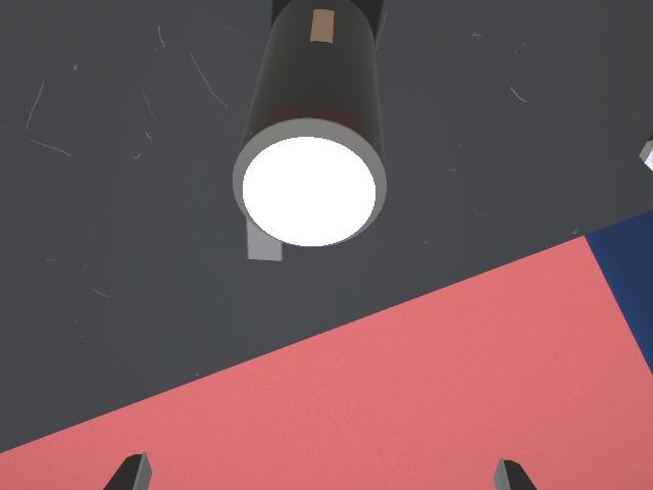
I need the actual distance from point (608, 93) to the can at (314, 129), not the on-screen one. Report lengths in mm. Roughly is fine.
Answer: Around 207 mm.
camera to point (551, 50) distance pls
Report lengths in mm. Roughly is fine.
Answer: Its depth is about 297 mm.
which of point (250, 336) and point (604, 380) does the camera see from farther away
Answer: I think point (604, 380).
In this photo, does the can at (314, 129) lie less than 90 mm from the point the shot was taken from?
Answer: no
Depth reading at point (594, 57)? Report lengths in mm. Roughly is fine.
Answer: It's roughly 299 mm from the lens.
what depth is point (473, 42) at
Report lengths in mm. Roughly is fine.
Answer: It's roughly 295 mm from the lens.
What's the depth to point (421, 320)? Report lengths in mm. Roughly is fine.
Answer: Around 1428 mm.
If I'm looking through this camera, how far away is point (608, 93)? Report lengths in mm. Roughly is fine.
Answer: Point (608, 93) sits about 311 mm away.
